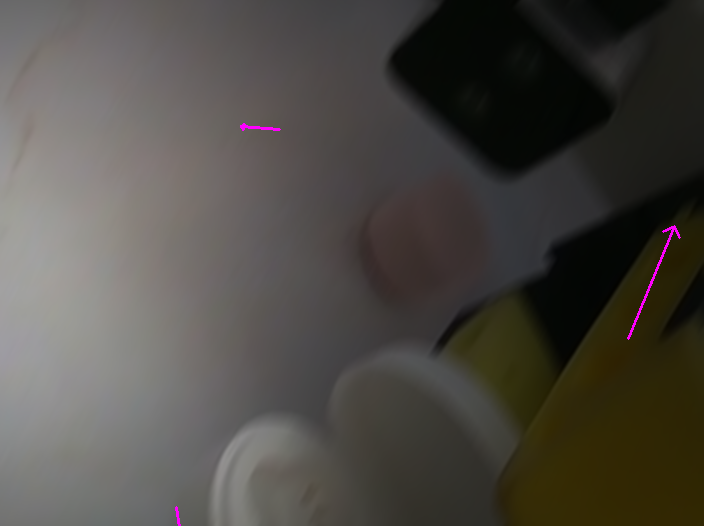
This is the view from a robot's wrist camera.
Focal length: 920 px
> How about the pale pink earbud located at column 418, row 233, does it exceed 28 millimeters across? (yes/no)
yes
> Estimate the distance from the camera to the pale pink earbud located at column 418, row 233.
about 309 millimeters
